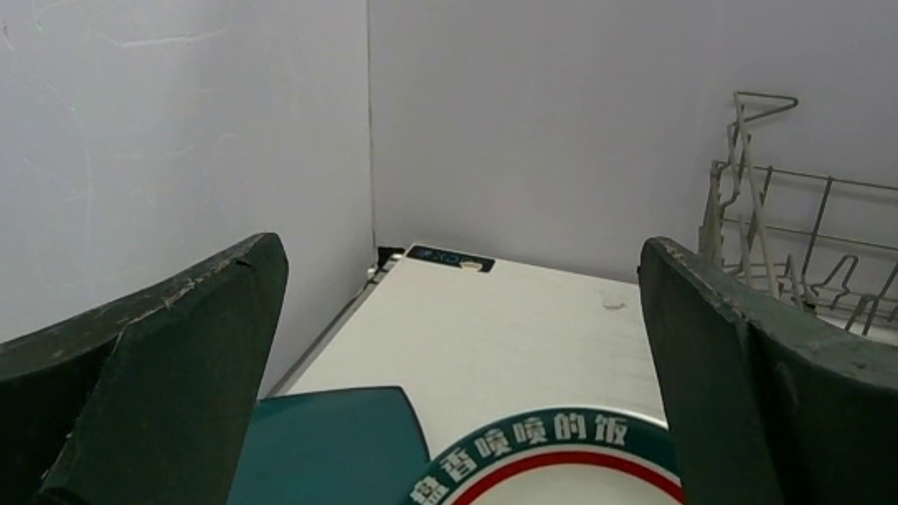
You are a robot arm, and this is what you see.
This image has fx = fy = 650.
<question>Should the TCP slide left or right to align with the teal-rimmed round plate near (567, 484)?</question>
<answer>right</answer>
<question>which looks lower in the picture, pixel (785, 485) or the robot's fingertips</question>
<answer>pixel (785, 485)</answer>
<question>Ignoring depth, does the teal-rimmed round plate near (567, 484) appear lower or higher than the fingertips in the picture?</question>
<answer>lower</answer>
